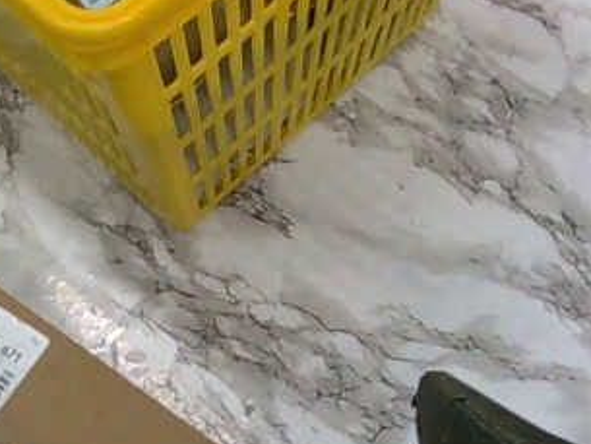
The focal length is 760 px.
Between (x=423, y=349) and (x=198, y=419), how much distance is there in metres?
0.143

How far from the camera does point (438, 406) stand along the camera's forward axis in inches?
5.23

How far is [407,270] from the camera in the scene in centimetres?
49.1

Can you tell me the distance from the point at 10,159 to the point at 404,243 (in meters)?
0.280

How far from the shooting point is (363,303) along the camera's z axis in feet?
1.576

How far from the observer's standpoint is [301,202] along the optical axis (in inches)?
20.25

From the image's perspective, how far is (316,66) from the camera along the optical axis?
47.2 centimetres

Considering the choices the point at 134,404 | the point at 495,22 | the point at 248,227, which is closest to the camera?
the point at 134,404

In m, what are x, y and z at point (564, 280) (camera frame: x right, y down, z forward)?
(0.167, 0.037, 0.488)

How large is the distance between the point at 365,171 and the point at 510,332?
0.142m

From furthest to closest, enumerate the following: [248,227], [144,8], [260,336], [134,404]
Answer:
[248,227]
[260,336]
[134,404]
[144,8]

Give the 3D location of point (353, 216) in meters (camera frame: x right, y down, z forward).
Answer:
(0.037, -0.003, 0.510)

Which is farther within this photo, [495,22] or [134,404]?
[495,22]

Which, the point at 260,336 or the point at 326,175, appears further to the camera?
the point at 326,175

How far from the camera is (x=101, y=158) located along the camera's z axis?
0.511 metres

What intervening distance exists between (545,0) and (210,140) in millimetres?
309

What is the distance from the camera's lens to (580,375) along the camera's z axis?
459 mm

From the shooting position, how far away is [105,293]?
1.586 feet

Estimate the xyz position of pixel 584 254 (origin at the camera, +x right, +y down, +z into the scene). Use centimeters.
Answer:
(18.1, 2.2, 49.6)

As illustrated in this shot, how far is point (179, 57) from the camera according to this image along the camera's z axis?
337 millimetres

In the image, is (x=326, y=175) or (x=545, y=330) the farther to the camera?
(x=326, y=175)

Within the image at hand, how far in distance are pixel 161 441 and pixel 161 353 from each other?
0.402 ft

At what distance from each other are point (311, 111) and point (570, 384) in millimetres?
236
